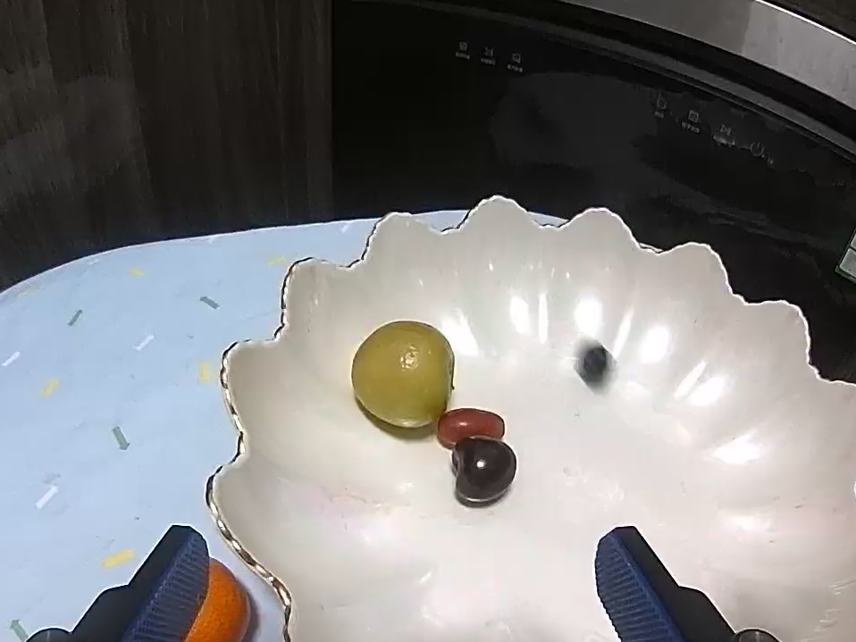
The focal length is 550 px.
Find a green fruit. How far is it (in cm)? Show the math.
Position in the image: (400, 375)
Endpoints: (402, 321), (402, 427)
Apparent span = 427 - 321 = 106 px
Real span ≈ 4.6 cm
Distance from the camera = focal length * real span / apparent span = 550 * 4.6 / 106 = 23.9 cm
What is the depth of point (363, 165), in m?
0.609
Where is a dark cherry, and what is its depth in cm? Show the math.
Position in the image: (485, 463)
Endpoints: (484, 437), (484, 504)
Apparent span = 504 - 437 = 67 px
Real span ≈ 2.8 cm
Distance from the camera = focal length * real span / apparent span = 550 * 2.8 / 67 = 23.0 cm
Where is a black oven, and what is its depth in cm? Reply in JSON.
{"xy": [470, 88], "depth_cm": 45.9}
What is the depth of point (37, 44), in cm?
31.8
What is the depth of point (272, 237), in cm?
38.2
